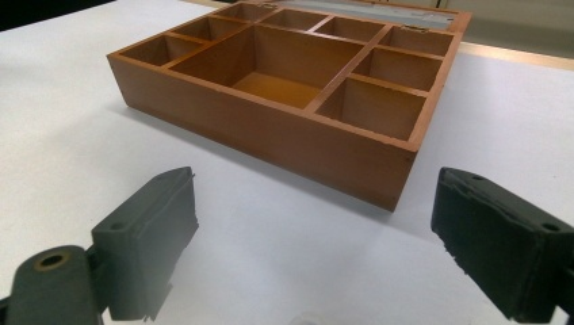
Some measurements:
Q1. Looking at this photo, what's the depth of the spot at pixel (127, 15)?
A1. 49 centimetres

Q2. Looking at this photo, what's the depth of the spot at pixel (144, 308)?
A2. 7 centimetres

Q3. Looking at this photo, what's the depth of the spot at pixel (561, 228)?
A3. 6 centimetres

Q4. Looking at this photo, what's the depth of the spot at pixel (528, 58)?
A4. 39 centimetres

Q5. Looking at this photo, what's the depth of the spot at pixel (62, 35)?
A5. 43 centimetres

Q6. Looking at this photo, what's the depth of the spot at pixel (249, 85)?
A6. 30 centimetres

